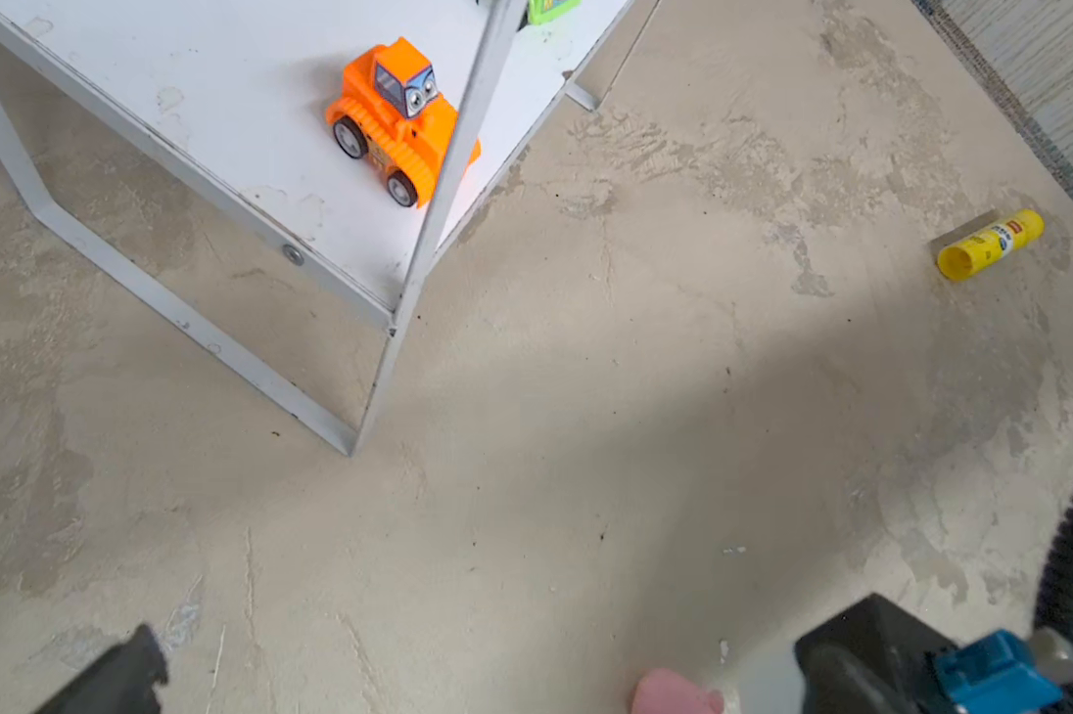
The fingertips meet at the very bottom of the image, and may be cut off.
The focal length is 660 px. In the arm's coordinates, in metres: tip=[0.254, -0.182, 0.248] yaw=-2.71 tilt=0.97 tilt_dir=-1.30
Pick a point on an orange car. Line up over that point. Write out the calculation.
Orange car: at (393, 117)
Going straight down, the gripper lands at: (356, 687)
Gap right in the picture ≈ -0.013 m, after correcting for the viewing angle (in raw pixels, the point is right of the landing spot)
Gap up in the picture ≈ 0.138 m
Picture right, in the arm's axes = (cos(yaw), sin(yaw)) = (cos(-2.71), sin(-2.71)) = (-0.908, -0.418)
Picture up, in the arm's axes = (-sin(yaw), cos(yaw)) = (0.418, -0.908)
Move = gap right × picture right + gap up × picture up = -0.013 × (-0.908, -0.418) + 0.138 × (0.418, -0.908) = (0.069, -0.120) m
New position = tip + move = (0.254, -0.182) + (0.069, -0.120) = (0.323, -0.302) m
Distance to move = √(0.069² + (-0.120)²) = 0.138 m
Lined up before moving (within 0.02 m)? 0.138 ≥ 0.02, so no
